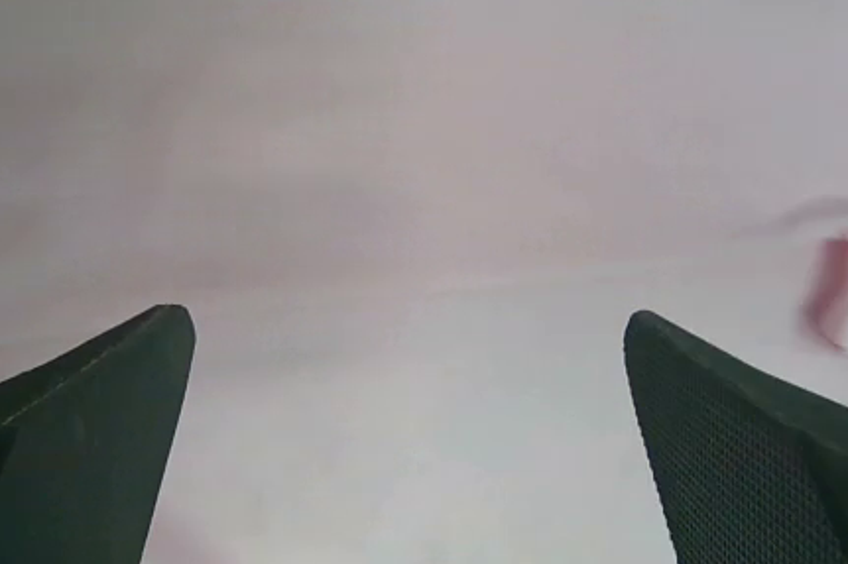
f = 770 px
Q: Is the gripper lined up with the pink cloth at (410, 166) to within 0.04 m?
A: No
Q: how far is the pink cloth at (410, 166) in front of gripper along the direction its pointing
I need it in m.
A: Around 0.099 m
